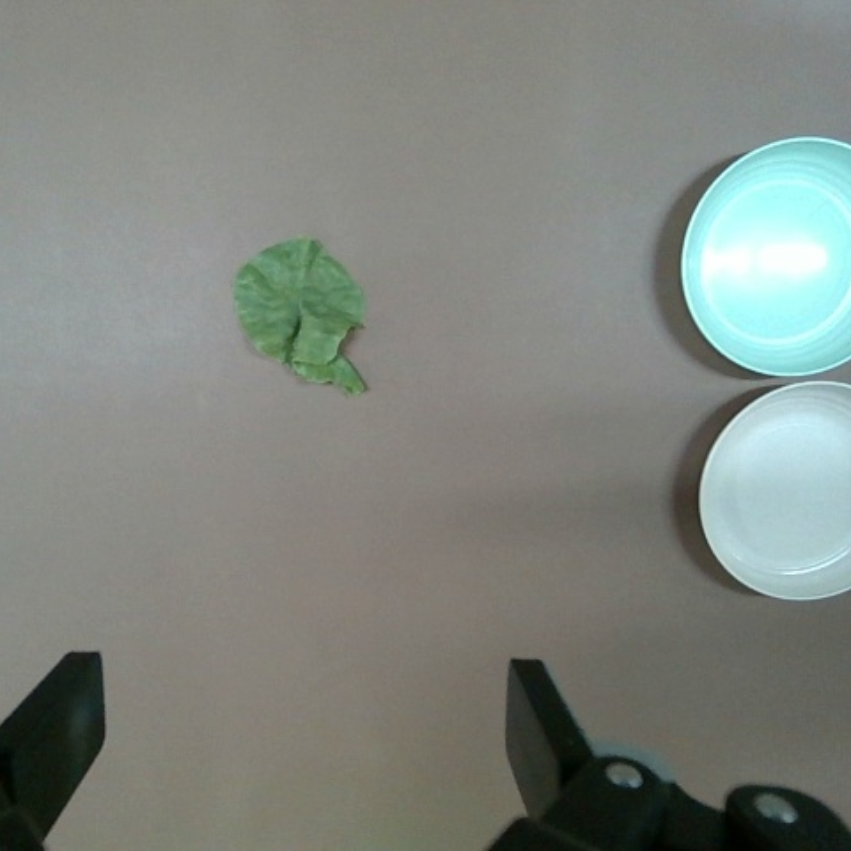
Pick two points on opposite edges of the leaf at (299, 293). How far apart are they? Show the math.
Actual size ~ 11.9 cm
Edge pixels: (299, 238), (299, 374)
Apparent size = 374 - 238 = 136 px
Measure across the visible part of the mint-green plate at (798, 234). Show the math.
Actual size ~ 19.9 cm
Edge pixels: (796, 139), (796, 374)
Apparent size = 374 - 139 = 235 px
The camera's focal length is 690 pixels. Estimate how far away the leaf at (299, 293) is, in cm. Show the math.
Distance from the camera = focal length * actual size / apparent size = 690 * 11.9 / 136 = 60.4 cm
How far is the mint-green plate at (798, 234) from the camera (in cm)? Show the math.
Distance from the camera = focal length * actual size / apparent size = 690 * 19.9 / 235 = 58.4 cm
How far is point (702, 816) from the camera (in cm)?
10.2
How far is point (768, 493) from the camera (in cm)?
62.3
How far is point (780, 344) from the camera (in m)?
0.60
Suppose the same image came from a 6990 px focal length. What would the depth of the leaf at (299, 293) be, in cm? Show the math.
Distance from the camera = focal length * actual size / apparent size = 6990 * 11.9 / 136 = 611.6 cm
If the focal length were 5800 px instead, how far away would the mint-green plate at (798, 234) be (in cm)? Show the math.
Distance from the camera = focal length * actual size / apparent size = 5800 * 19.9 / 235 = 491.1 cm
